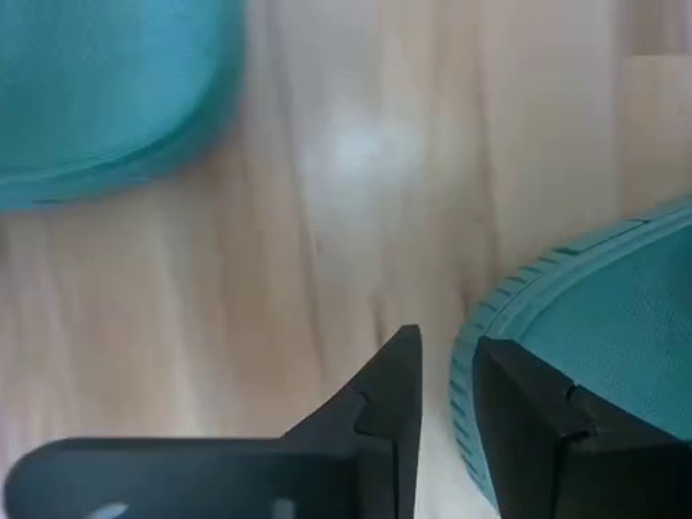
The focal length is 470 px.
Say whether the teal slide seen at [689, 302] is left of the gripper. Reply YES or NO. NO.
Is the teal slide seen at [689, 302] beyond where the jaws end up after a 0.05 meters advance along their pointing direction? Reply YES or NO. NO.
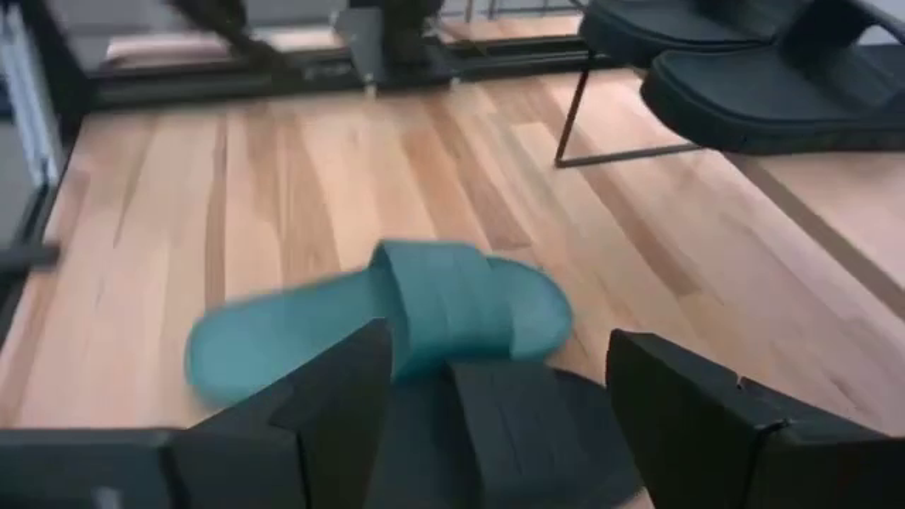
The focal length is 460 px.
Is the mid-table black slide seen at [495, 424] beyond where the jaws end up after a 0.04 meters advance along their pointing direction? Reply YES or NO. YES.
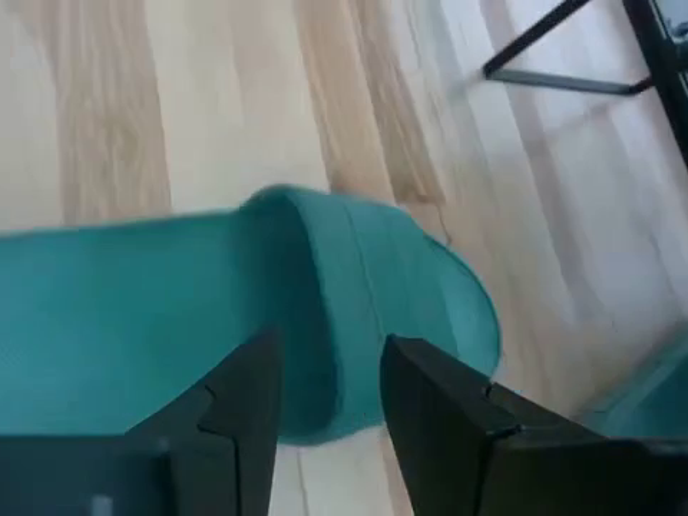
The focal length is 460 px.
Is the strap seen at [320, 273] beyond where the jaws end up after a 0.073 meters advance along their pointing direction? Reply YES or NO. NO.
